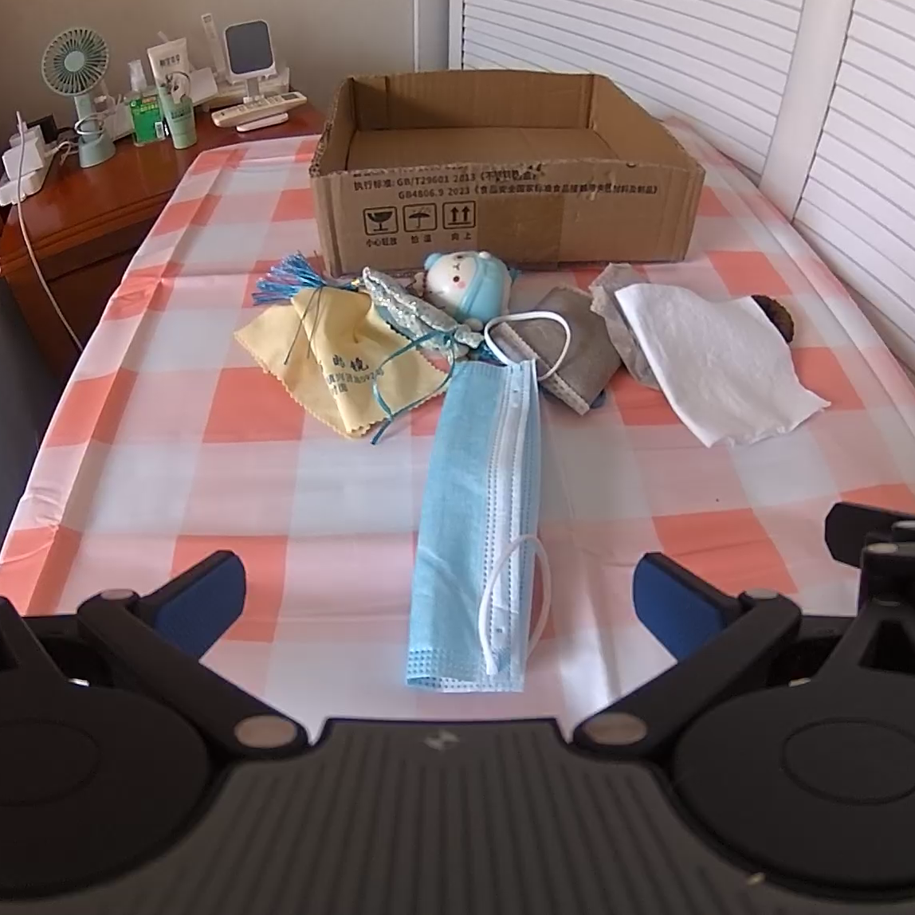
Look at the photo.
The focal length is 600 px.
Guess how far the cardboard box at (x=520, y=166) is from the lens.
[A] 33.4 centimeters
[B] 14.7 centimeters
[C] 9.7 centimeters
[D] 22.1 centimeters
[A]
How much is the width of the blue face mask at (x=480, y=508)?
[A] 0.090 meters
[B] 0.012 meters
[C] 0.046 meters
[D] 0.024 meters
[C]
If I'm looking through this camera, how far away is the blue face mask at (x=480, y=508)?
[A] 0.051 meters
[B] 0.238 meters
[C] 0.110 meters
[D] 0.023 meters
[B]
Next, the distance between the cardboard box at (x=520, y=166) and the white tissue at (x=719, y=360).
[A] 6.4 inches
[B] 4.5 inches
[A]
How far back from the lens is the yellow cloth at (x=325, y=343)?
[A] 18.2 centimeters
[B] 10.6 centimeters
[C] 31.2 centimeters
[C]
